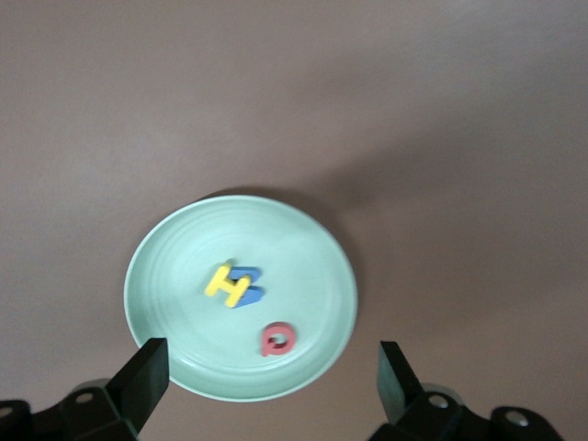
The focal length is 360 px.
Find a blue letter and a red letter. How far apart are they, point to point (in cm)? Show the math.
Blue letter: at (250, 292), depth ≈ 32.4 cm
Red letter: at (278, 341), depth ≈ 34.2 cm
Offset across the image ≈ 5.6 cm
Depth offset = 34.2 - 32.4 = 1.8 cm
Distance = sqrt(offset across the image^2 + depth offset^2) = sqrt(5.6^2 + 1.8^2) = 5.9 cm
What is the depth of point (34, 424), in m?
0.100
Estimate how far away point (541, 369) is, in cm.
37.5
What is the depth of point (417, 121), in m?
0.299
